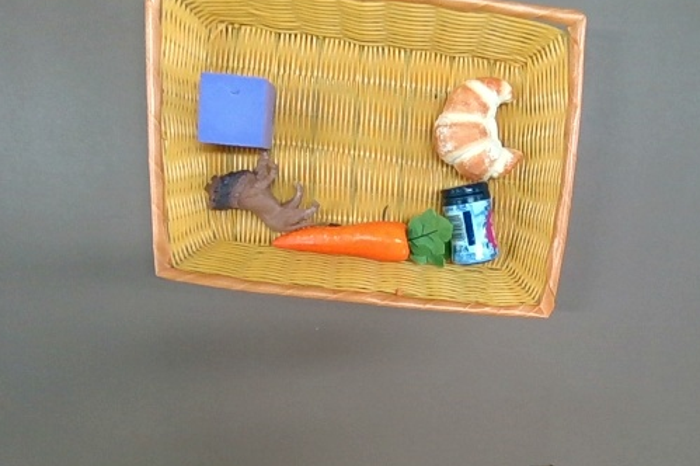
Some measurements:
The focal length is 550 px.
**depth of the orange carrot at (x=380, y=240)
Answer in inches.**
21in

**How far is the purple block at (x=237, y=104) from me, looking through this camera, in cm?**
49cm

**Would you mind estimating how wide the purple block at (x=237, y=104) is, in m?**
0.06m

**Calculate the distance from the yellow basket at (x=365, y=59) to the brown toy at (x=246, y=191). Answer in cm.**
18cm

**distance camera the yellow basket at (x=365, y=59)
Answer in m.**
0.54m

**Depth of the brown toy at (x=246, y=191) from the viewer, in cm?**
54cm

